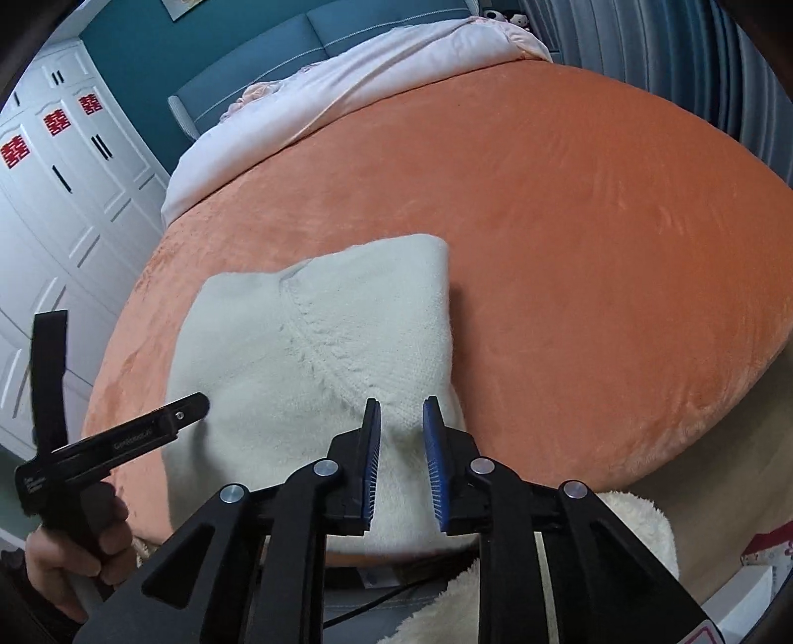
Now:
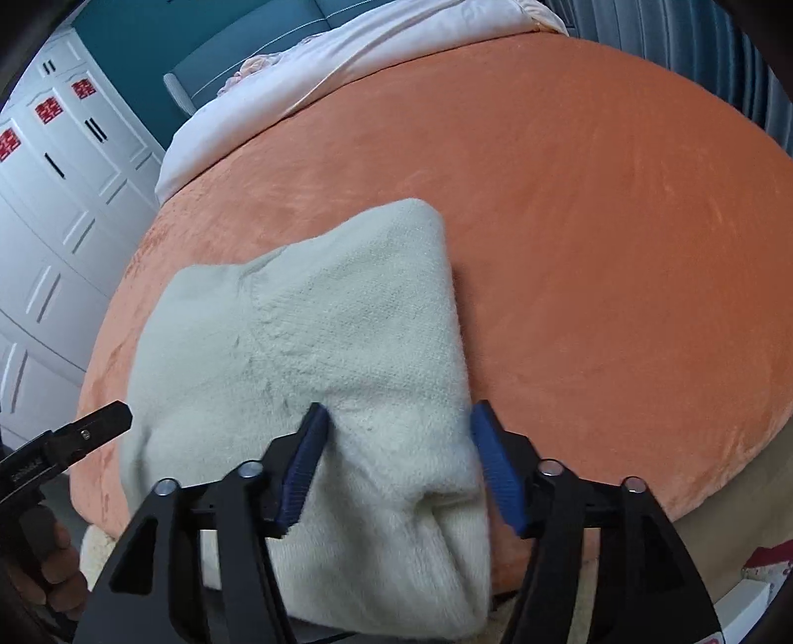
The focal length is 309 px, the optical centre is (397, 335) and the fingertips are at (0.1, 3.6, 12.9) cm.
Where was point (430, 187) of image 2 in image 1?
[423, 213]
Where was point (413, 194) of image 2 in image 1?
[408, 221]
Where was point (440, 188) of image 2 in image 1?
[431, 214]
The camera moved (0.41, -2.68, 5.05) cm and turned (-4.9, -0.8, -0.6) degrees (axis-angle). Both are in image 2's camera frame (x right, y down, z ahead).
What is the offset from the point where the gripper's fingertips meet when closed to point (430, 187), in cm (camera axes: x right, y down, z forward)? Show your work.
In image 1: (423, 213)
Lens distortion: small
Corrected for the turn = (423, 213) rotated by (4.9, 0.8, 0.6) degrees = (430, 181)
Parallax in y = 181 − 187 = -6 px, too small to triangulate
Estimated depth ≈ 27.6 cm
Right of the camera ≈ 3.2 cm
Down from the camera ≈ -14.5 cm
Offset = (right, down, depth) − fingertips = (3.2, -14.5, 27.6) − (0.1, 3.6, 12.9) = (3.1, -18.1, 14.7) cm
Between the fingers? no
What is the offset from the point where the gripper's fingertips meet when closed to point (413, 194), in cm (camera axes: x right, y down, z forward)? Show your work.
In image 1: (408, 221)
Lens distortion: small
Corrected for the turn = (408, 221) rotated by (4.9, 0.8, 0.6) degrees = (414, 190)
Parallax in y = 190 − 194 = -4 px, too small to triangulate
Estimated depth ≈ 28.0 cm
Right of the camera ≈ 1.5 cm
Down from the camera ≈ -13.9 cm
Offset = (right, down, depth) − fingertips = (1.5, -13.9, 28.0) − (0.1, 3.6, 12.9) = (1.4, -17.5, 15.1) cm
Between the fingers? no
